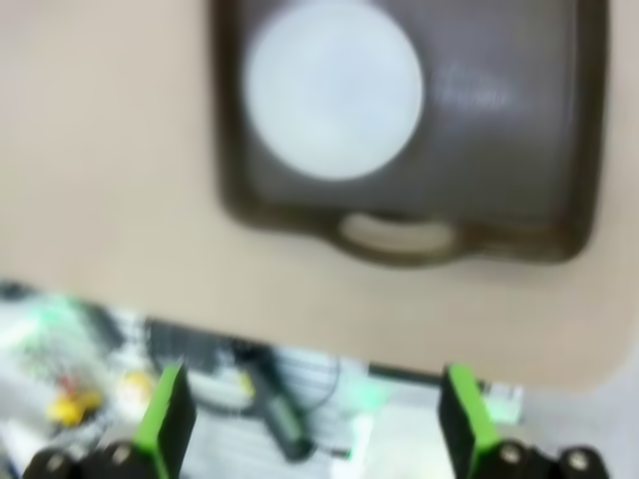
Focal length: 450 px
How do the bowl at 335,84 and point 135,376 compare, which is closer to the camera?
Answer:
Should be the bowl at 335,84.
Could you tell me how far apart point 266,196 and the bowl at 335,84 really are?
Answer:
~0.111 m
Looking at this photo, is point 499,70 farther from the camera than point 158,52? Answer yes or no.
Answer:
no
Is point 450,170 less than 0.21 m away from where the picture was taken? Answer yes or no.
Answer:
no
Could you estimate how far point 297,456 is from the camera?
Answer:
Maybe 0.607 m.
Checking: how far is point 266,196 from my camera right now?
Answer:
Estimated at 0.378 m.
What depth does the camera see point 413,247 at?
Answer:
0.345 m or so.
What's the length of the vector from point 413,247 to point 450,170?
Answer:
Looks like 0.065 m.
